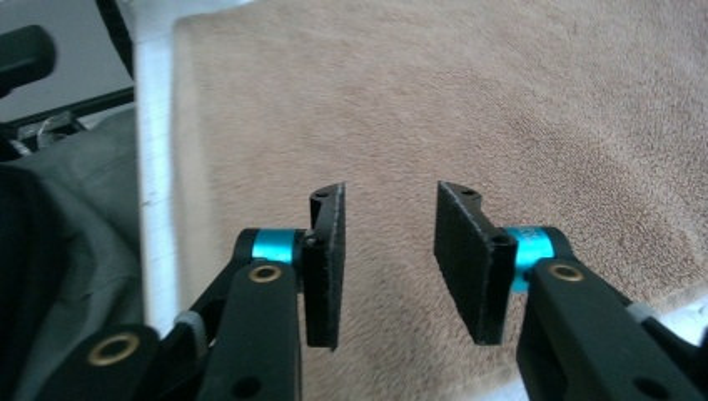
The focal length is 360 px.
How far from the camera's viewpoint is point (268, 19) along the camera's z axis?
32.3 cm

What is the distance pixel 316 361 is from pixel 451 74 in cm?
20.1

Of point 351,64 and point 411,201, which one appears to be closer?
point 411,201

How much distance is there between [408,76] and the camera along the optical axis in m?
0.252

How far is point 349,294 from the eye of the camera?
166 mm

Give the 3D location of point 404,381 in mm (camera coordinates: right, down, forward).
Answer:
(21, 71, 142)

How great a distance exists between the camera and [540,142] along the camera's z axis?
207 mm

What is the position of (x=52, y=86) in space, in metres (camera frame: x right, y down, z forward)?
(-1.021, -0.393, 1.224)

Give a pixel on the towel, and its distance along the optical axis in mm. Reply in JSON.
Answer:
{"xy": [468, 107], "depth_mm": 228}

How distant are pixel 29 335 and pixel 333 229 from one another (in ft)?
0.922

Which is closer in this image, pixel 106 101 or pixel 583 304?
pixel 583 304

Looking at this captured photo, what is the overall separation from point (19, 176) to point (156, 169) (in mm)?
172

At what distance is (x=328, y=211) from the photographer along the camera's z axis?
0.310 feet

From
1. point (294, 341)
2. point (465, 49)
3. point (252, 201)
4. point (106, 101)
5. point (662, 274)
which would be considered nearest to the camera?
point (294, 341)

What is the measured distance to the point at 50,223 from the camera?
291 mm

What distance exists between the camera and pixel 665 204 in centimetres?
17.7

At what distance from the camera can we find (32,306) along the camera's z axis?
25.2 cm

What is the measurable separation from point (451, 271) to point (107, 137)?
38.2 centimetres
